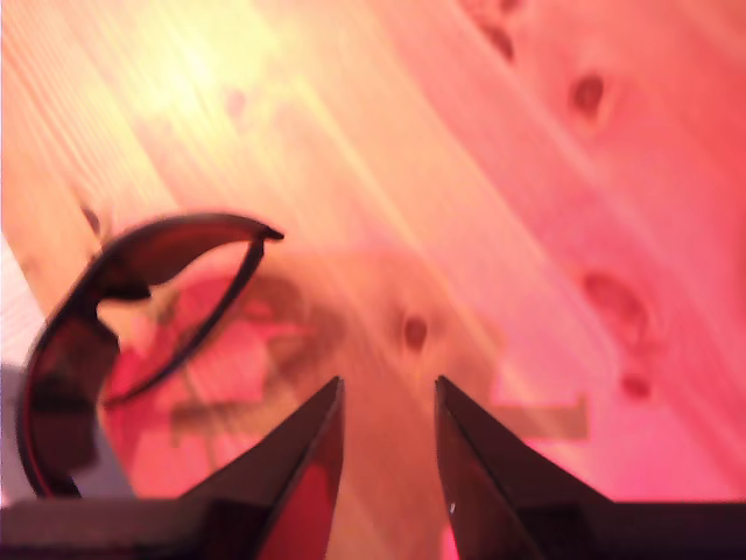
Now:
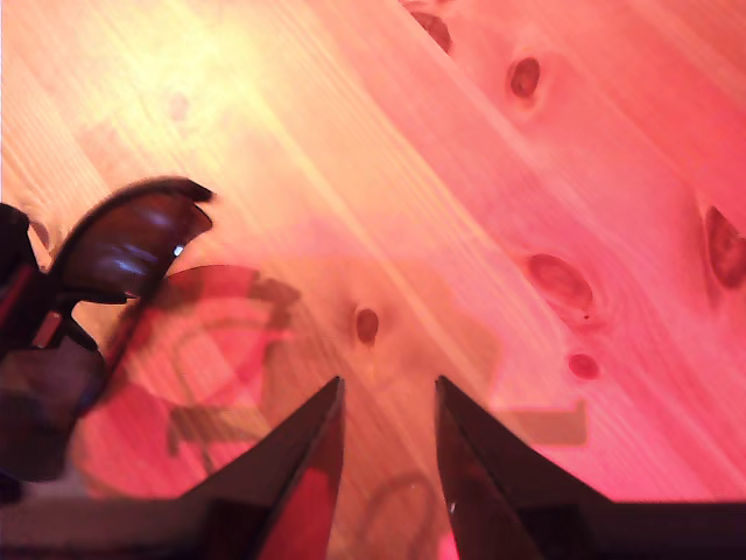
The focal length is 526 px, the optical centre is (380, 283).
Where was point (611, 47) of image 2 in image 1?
[675, 66]
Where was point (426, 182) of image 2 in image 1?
[481, 192]
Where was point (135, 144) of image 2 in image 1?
[190, 136]
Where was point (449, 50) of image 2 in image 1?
[511, 62]
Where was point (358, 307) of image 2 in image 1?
[406, 313]
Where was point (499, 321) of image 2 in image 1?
[550, 337]
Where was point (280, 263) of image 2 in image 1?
[329, 264]
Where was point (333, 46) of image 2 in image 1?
[394, 50]
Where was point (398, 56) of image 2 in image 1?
[458, 64]
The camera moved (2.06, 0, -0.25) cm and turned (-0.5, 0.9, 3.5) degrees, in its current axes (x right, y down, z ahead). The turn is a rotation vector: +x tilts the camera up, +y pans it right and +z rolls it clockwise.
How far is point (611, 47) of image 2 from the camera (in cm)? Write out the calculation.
In image 1: (675, 66)
Lens distortion: small
With the camera's turn undone = (675, 66) rotated by (0.5, -0.9, -3.5) degrees = (652, 45)
Disparity in x = 652 - 611 = 41 px
Pixels from centre = 652 - 380 = 272 px
Depth = (focal length * move right - pixels from centre * move ahead) / disparity = (526 * 2.06 - 272 * (-0.25)) / 41 = (1083.56 - (-68)) / 41 = 1151.56 / 41 = 28.1 cm
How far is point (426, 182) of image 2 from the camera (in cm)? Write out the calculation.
In image 1: (481, 192)
Lens distortion: small
With the camera's turn undone = (481, 192) rotated by (0.5, -0.9, -3.5) degrees = (467, 182)
Disparity in x = 467 - 426 = 41 px
Pixels from centre = 467 - 380 = 87 px
Depth = (focal length * move right - pixels from centre * move ahead) / disparity = (526 * 2.06 - 87 * (-0.25)) / 41 = (1083.56 - (-21.75)) / 41 = 1105.31 / 41 = 27.0 cm
